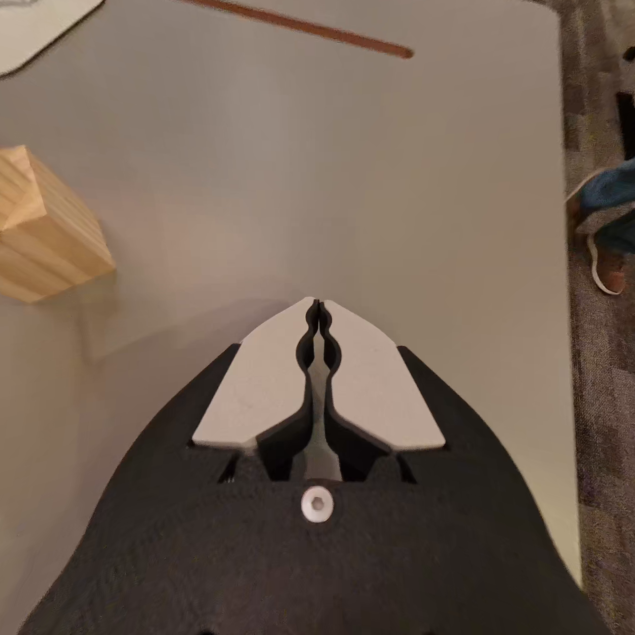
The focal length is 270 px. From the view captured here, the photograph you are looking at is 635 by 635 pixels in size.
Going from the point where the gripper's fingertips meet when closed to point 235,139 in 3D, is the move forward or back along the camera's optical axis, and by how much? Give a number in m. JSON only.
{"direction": "forward", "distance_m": 0.073}

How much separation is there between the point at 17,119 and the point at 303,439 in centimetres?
33.0

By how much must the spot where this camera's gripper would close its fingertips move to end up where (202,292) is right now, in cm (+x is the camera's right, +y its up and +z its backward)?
(-7.5, 0.9, -2.7)

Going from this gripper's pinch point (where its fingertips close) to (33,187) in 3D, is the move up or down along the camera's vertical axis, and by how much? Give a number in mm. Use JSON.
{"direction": "up", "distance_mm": 56}

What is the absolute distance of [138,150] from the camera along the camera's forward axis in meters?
0.21

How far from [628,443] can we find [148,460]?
60.29 inches

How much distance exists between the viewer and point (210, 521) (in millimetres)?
48

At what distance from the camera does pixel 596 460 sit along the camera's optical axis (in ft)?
3.07

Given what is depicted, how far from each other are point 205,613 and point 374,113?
12.20 inches

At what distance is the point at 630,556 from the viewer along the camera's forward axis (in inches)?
33.32

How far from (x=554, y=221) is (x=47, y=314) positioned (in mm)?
360

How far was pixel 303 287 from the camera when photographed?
177 mm

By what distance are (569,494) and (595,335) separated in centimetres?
138.3

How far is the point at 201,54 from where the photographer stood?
9.93 inches

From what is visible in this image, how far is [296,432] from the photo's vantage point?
0.234ft

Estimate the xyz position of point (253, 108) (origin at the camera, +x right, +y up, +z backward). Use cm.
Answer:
(-5.6, 18.1, -23.2)

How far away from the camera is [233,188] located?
202mm

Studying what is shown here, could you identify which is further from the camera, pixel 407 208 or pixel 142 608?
pixel 407 208

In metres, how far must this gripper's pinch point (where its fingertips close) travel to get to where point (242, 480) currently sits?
0.10

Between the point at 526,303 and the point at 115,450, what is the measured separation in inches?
10.42

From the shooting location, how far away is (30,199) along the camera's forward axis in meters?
0.13

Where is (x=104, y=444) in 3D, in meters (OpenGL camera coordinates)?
(-0.111, -0.066, -0.139)

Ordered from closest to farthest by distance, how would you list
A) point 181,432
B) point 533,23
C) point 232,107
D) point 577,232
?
point 181,432, point 232,107, point 533,23, point 577,232

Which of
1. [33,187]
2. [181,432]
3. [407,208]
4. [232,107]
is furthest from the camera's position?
[232,107]

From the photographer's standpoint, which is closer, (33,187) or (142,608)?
(142,608)

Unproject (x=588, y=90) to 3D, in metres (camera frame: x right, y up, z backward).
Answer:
(1.639, 1.371, -1.611)

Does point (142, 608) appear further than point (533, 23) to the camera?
No
